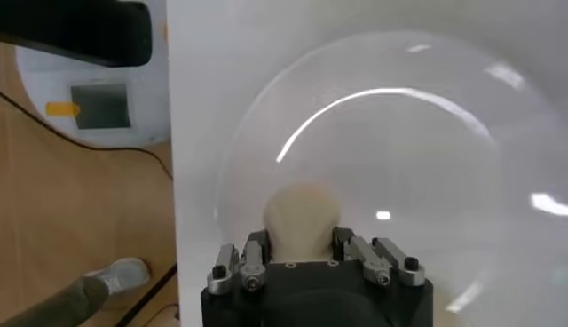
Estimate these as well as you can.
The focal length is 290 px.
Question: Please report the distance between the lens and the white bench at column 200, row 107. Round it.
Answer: ~11 inches

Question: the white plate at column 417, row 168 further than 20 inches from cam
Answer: no

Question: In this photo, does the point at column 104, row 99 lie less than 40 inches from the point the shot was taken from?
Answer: yes

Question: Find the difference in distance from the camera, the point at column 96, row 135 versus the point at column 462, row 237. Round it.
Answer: ~21 inches

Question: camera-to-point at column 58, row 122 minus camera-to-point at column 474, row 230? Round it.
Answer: ~21 inches

